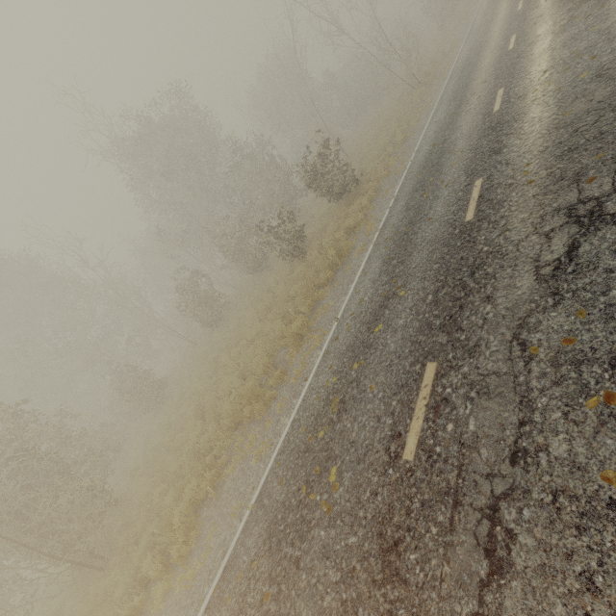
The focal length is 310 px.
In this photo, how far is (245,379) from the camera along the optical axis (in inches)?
478

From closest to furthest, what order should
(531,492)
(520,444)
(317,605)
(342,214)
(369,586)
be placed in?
(531,492) → (520,444) → (369,586) → (317,605) → (342,214)

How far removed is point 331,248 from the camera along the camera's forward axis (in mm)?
11773

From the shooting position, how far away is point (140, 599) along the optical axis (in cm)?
736

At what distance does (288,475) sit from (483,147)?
9.17 metres

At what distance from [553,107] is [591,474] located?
765cm

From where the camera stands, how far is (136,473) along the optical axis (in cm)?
1522

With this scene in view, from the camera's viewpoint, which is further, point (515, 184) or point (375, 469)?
point (515, 184)

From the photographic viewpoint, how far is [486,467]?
3.32m

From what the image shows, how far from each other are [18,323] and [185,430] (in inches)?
710

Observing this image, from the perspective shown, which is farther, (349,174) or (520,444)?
(349,174)

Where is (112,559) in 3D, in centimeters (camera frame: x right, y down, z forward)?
(-650, 835, 1022)

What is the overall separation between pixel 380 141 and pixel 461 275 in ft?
55.6

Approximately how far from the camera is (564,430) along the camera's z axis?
301 centimetres

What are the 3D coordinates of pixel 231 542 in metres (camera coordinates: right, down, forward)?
(-1.56, 4.78, 6.28)

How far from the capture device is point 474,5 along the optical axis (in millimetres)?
27125

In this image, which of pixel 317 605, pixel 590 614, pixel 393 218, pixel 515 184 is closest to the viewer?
pixel 590 614

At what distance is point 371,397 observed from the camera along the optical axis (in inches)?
213

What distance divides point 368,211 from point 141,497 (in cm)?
1509

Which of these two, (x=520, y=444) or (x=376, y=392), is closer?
(x=520, y=444)

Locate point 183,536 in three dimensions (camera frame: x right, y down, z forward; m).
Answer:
(-3.07, 5.63, 7.59)

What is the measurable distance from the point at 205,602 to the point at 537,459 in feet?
20.3

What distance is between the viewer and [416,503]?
3641 mm
